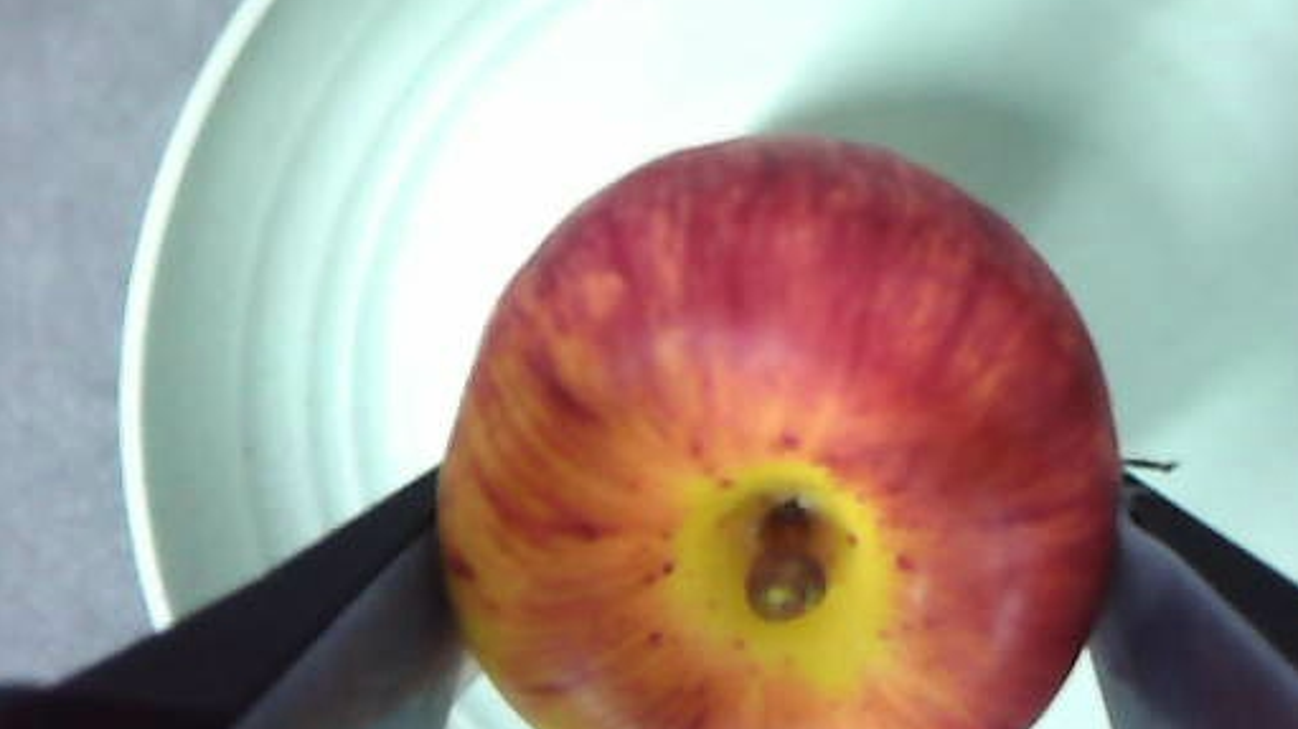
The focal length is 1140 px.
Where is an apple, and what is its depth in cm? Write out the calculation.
Pixel: (778, 499)
Edge pixels: (443, 471), (1118, 471)
Apparent size = 1118 - 443 = 675 px
True size ≈ 6.7 cm
Depth = focal length × true size / apparent size = 1140 × 6.7 / 675 = 11.3 cm
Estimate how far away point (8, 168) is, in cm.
19.4
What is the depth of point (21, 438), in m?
0.197
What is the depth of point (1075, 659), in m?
0.115
